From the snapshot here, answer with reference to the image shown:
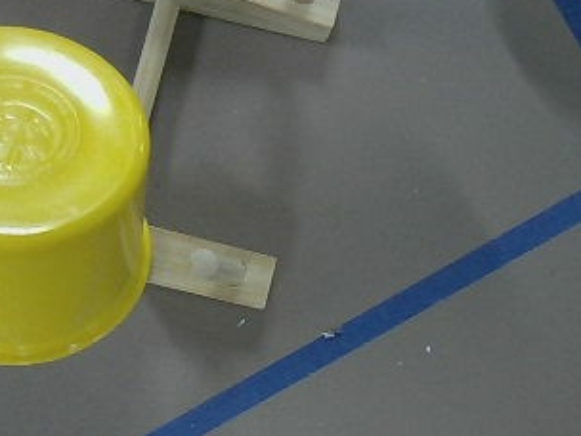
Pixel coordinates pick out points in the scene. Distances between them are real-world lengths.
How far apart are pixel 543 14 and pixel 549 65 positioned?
0.76 inches

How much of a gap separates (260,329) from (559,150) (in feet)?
0.41

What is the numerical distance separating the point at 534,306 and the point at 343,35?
121mm

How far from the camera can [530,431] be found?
11.75 inches

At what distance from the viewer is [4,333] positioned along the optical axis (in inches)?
10.04

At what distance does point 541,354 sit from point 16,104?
18.7cm

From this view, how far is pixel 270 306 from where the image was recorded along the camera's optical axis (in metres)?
0.32

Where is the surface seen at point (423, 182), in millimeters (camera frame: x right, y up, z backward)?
(48, 13, -316)

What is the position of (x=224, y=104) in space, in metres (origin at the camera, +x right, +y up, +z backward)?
(-0.024, 0.041, -0.330)

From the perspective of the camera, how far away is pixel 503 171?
1.029 ft

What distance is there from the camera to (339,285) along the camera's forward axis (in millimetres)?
315

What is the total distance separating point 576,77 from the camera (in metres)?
0.32

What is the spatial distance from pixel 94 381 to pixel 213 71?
11.9 cm

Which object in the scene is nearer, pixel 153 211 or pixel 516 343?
pixel 516 343

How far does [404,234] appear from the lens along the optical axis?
31.5cm

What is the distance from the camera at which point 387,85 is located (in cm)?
32.3

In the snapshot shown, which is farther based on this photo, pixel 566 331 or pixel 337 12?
pixel 337 12

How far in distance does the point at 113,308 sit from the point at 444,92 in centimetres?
14.0

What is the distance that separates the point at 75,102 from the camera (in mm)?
233

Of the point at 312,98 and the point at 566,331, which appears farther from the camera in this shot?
the point at 312,98

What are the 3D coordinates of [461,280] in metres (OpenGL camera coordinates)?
(0.061, -0.022, -0.310)
